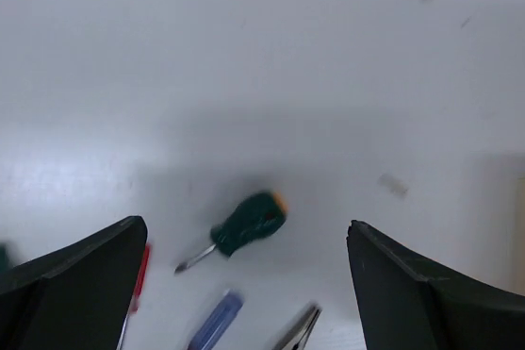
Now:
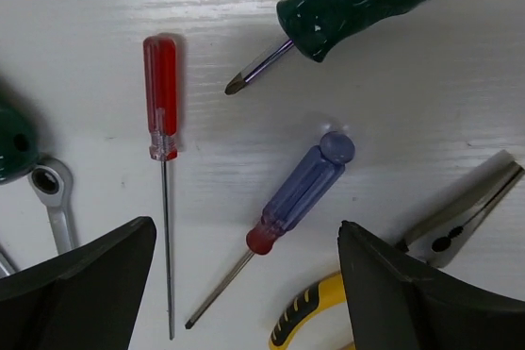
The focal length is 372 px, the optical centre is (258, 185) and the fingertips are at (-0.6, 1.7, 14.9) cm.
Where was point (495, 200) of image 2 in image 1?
[310, 326]
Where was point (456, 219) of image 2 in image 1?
[294, 339]
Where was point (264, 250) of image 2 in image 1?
out of view
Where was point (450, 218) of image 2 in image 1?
[292, 338]
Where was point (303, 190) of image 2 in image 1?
[217, 326]
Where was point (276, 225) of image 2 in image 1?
out of view
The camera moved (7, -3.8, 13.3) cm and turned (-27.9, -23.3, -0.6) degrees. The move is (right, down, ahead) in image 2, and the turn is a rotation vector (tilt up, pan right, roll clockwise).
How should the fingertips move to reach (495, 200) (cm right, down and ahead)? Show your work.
Same point in image 1: (310, 326)
Lens distortion: small
With the camera's turn undone = (310, 326) rotated by (27.9, 23.3, 0.6) degrees = (476, 144)
Disparity in y = 144 − 200 = -56 px
Pixels from centre = 144 − 185 = -41 px
Depth = (focal length × move down − pixels from centre × move ahead) / disparity = (372 × (-3.8) − (-41) × 13.3) / (-56) = (-1413.6 − (-545.3)) / (-56) = -868.3 / (-56) = 15.5 cm
Right of the camera ≈ 10.1 cm
Down from the camera ≈ 0.6 cm
Offset = (right, down, depth) − fingertips = (10.1, 0.6, 15.5) − (-0.6, 1.7, 14.9) = (10.7, -1.1, 0.6) cm
Would closing now pinch that exact spot? no
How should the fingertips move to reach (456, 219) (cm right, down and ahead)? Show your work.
Same point in image 1: (294, 339)
Lens distortion: small
With the camera's turn undone = (294, 339) rotated by (27.9, 23.3, 0.6) degrees = (455, 155)
Disparity in y = 155 − 219 = -64 px
Pixels from centre = 155 − 185 = -30 px
Depth = (focal length × move down − pixels from centre × move ahead) / disparity = (372 × (-3.8) − (-30) × 13.3) / (-64) = (-1413.6 − (-399)) / (-64) = -1014.6 / (-64) = 15.9 cm
Right of the camera = (x − centre x) × depth / focal length = (456 − 258) × 15.9 / 372 = 8.5 cm
Down from the camera = (y − centre y) × depth / focal length = (219 − 185) × 15.9 / 372 = 1.5 cm
Offset = (right, down, depth) − fingertips = (8.5, 1.5, 15.9) − (-0.6, 1.7, 14.9) = (9.1, -0.2, 1.0) cm
Would closing now pinch that exact spot? no
